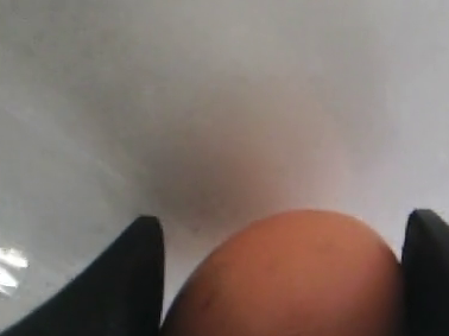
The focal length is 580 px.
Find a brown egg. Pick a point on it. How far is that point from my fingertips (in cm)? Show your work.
Where the fingertips would meet: at (281, 252), depth ≈ 12.0 cm
Brown egg: at (288, 317), depth ≈ 9.3 cm
Ahead = object depth − fingertip depth = 9.3 − 12.0 = -2.7 cm
Right of the fingertips ≈ 0.1 cm
Down from the fingertips ≈ 0.3 cm
Total distance = √(ahead² + right² + down²) = √((-2.7)² + 0.1² + 0.3²) = 2.7 cm
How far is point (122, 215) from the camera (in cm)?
12.5
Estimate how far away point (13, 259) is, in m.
0.12
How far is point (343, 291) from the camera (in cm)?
9.7
